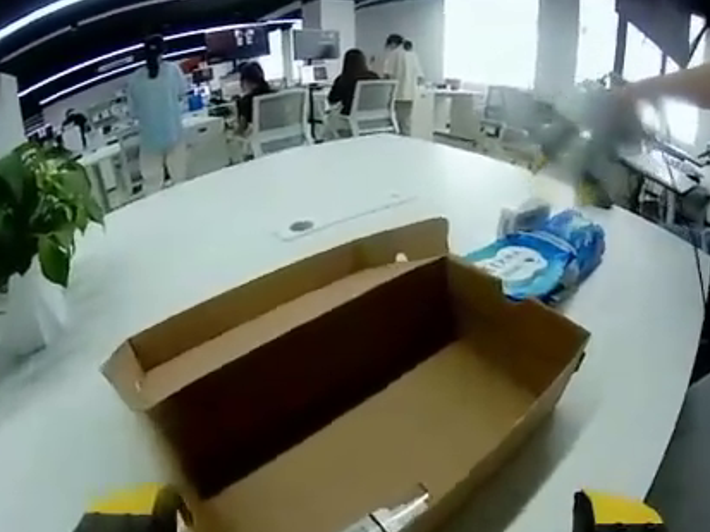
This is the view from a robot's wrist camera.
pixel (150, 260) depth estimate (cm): 57.0
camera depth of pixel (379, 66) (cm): 312.3
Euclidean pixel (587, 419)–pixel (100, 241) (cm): 92.9
